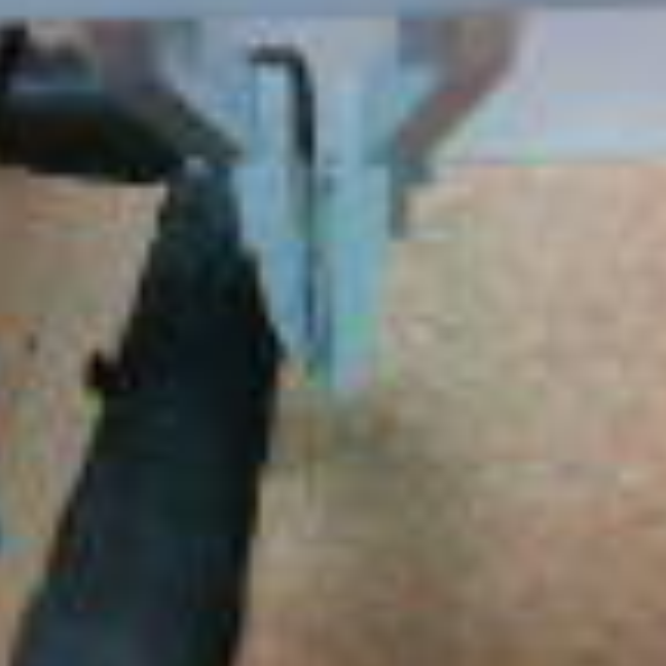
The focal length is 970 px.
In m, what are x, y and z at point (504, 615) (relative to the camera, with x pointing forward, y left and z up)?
(0.294, -0.052, -0.086)

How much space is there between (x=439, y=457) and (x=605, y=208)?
14.6 centimetres

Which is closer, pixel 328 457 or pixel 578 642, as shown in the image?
pixel 578 642

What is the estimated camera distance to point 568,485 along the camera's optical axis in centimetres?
32.2

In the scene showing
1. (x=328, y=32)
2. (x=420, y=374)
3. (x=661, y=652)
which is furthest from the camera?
(x=328, y=32)

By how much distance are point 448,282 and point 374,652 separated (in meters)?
0.156

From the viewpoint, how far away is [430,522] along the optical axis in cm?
31.8

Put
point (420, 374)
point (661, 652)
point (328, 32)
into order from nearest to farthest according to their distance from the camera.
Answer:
point (661, 652) < point (420, 374) < point (328, 32)

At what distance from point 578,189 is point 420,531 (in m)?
0.181

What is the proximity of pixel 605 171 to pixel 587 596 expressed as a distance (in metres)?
0.203

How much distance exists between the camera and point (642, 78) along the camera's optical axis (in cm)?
42.5

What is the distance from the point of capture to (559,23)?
420 mm

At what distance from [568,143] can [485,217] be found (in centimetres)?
5.7

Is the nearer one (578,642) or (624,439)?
(578,642)

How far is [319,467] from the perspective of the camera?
0.336 m

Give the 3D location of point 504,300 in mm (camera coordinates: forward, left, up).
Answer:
(380, -67, 13)

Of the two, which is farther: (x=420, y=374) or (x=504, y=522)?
(x=420, y=374)

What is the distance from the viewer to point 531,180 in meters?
0.425

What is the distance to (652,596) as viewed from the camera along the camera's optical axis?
0.295m

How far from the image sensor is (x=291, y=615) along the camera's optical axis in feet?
0.987

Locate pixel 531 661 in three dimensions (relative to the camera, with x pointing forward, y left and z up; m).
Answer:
(0.284, -0.058, -0.096)

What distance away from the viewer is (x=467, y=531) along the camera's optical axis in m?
0.314
